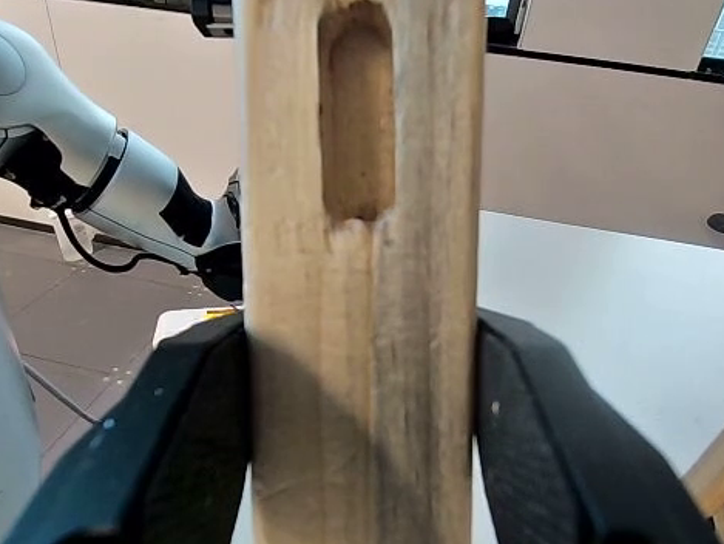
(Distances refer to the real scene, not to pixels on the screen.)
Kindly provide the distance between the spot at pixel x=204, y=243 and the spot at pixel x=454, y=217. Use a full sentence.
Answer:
Measured in 3D, the distance from the spot at pixel x=204, y=243 to the spot at pixel x=454, y=217 is 34.7 cm.
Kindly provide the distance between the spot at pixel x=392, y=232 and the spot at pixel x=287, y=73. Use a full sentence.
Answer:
Measured in 3D, the distance from the spot at pixel x=392, y=232 to the spot at pixel x=287, y=73 is 3.2 cm.
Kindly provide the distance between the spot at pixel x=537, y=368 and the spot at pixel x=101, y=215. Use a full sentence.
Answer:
Measured in 3D, the distance from the spot at pixel x=537, y=368 to the spot at pixel x=101, y=215 is 34.9 cm.
